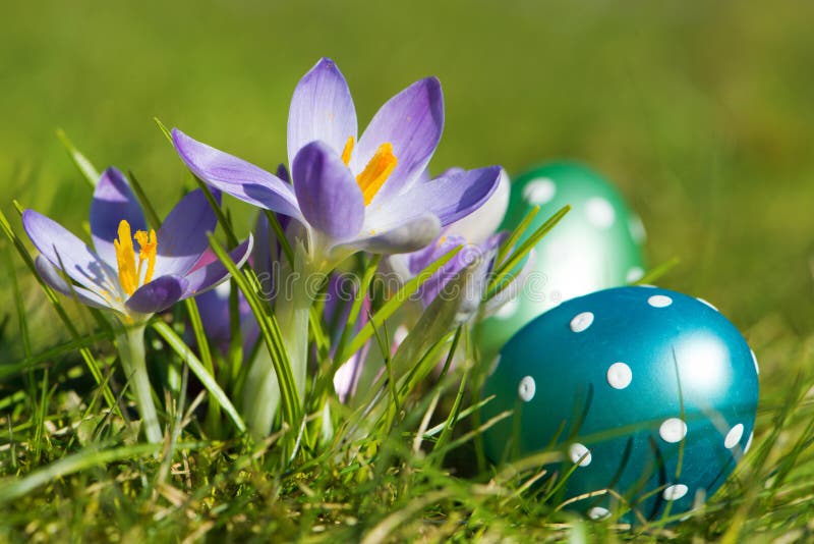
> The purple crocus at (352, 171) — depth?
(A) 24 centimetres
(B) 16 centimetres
(A) 24 centimetres
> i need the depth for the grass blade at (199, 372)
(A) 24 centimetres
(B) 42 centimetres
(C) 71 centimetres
(A) 24 centimetres
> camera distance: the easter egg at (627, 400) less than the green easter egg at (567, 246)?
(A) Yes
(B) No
(A) Yes
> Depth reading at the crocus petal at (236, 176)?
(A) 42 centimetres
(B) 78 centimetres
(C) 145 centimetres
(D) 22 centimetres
(D) 22 centimetres
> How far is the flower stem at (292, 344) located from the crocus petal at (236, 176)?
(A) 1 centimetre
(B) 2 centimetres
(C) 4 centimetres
(C) 4 centimetres
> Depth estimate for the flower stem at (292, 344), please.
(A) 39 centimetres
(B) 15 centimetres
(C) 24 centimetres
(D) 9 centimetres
(C) 24 centimetres
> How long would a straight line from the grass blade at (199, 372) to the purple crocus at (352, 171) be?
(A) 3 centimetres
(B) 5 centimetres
(B) 5 centimetres
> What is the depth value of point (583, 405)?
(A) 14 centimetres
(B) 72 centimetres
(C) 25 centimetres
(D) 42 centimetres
(C) 25 centimetres
